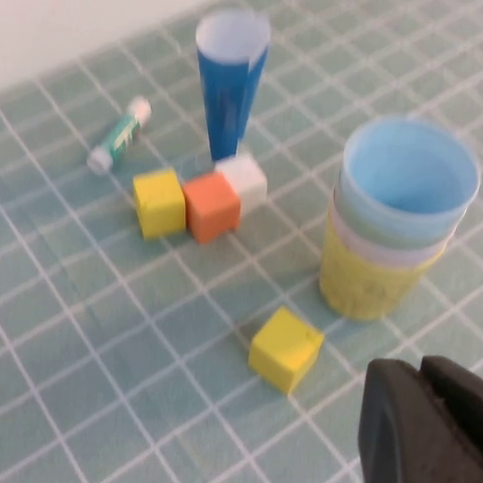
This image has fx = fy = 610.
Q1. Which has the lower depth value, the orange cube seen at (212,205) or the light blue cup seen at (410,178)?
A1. light blue cup

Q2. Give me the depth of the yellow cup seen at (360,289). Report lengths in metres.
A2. 0.405

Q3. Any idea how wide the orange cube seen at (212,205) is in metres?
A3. 0.044

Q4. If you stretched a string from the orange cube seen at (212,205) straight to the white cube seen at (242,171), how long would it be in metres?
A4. 0.049

